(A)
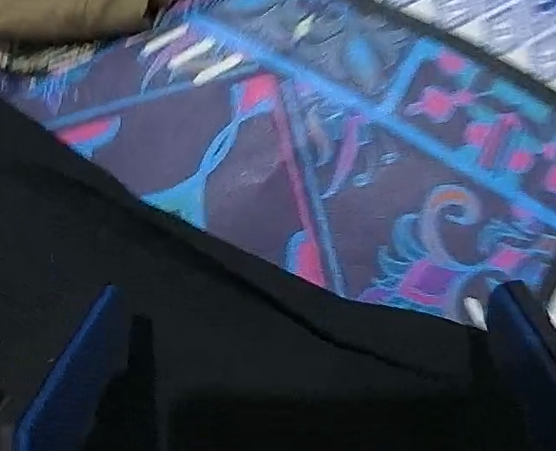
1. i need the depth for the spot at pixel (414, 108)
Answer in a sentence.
The spot at pixel (414, 108) sits about 169 mm away.
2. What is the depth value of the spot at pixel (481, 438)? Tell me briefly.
Around 125 mm.
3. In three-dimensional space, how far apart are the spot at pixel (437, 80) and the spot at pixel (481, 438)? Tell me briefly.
About 114 mm apart.
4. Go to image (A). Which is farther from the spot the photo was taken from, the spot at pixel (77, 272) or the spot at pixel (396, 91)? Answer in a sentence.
The more distant is the spot at pixel (396, 91).
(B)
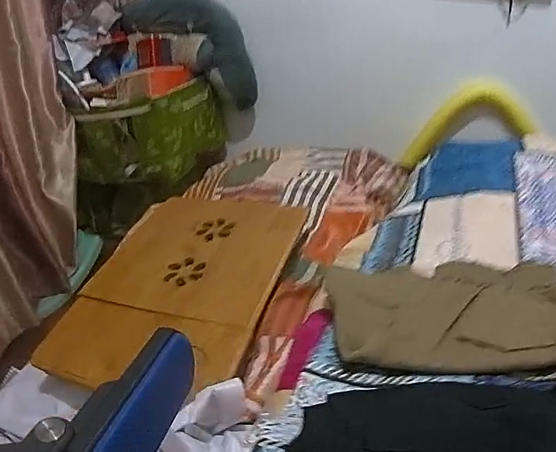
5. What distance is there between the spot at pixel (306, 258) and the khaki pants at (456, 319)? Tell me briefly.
457 mm
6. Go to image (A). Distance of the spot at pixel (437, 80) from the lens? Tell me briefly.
Looks like 169 mm.
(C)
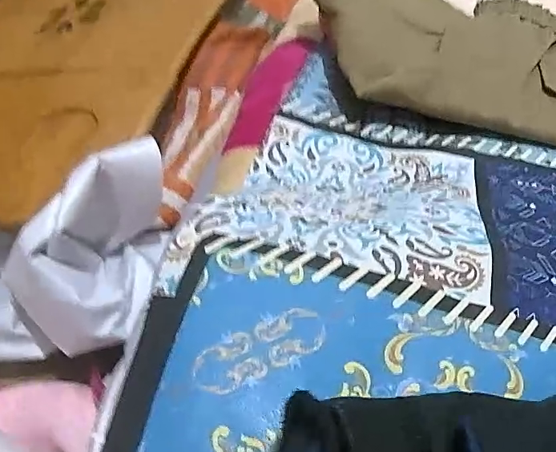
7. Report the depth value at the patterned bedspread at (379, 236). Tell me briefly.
195 mm.
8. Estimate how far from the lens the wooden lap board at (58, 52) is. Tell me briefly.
Looks like 431 mm.
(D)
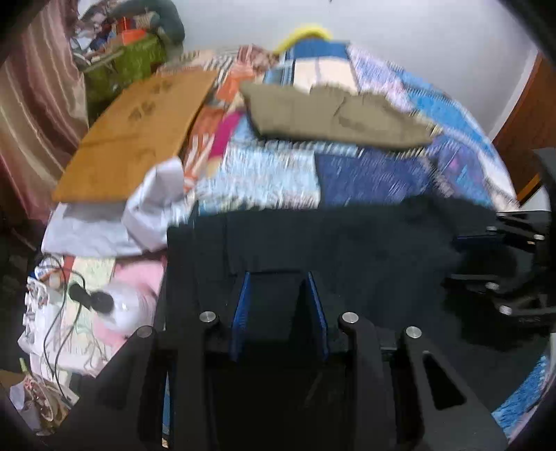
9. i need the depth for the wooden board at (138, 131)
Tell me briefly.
358 mm from the camera.
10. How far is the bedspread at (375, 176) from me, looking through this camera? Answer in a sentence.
The depth is 265 mm.
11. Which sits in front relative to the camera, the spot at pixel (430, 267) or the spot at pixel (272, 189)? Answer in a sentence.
The spot at pixel (430, 267) is the nearer one.
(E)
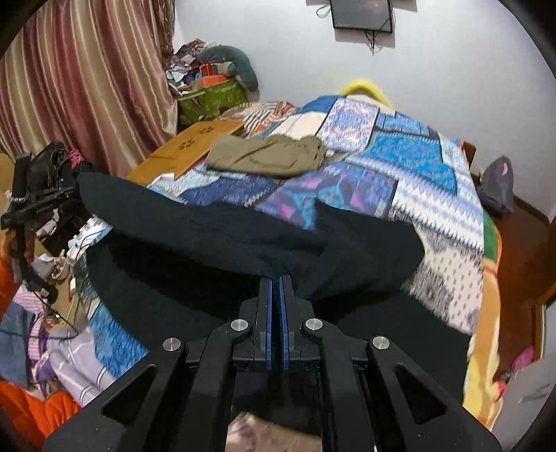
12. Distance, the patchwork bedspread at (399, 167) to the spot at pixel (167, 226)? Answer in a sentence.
They're about 447 mm apart.
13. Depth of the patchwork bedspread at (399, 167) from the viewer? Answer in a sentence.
It's about 388 mm away.
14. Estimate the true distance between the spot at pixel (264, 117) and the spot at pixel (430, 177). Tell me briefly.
About 895 mm.
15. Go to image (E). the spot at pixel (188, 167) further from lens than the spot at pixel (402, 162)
yes
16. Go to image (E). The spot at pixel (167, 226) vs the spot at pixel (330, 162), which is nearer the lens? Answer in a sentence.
The closer one is the spot at pixel (167, 226).
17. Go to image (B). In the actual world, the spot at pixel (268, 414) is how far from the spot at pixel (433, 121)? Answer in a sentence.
They're about 1395 mm apart.
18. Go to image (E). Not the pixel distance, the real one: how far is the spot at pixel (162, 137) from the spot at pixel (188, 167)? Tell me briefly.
Straight line: 1215 mm.
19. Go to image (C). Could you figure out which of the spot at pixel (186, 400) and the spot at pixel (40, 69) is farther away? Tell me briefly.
The spot at pixel (40, 69).
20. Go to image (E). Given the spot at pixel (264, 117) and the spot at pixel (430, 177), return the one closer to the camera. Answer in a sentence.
The spot at pixel (430, 177) is nearer.
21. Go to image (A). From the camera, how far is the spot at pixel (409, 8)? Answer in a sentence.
I'd say 177 mm.
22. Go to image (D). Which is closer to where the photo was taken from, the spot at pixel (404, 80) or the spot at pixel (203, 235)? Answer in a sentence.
The nearer one is the spot at pixel (203, 235).
